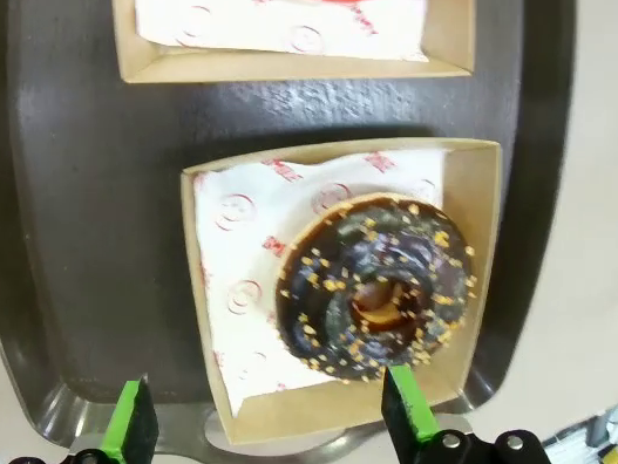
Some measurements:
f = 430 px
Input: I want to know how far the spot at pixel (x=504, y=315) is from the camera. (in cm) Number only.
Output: 23.4
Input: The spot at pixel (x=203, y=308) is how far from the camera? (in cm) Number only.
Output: 17.6
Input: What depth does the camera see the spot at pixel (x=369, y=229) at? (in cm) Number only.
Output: 17.3
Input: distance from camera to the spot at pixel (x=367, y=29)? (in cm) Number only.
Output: 16.8
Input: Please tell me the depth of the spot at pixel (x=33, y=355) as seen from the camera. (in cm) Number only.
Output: 18.5
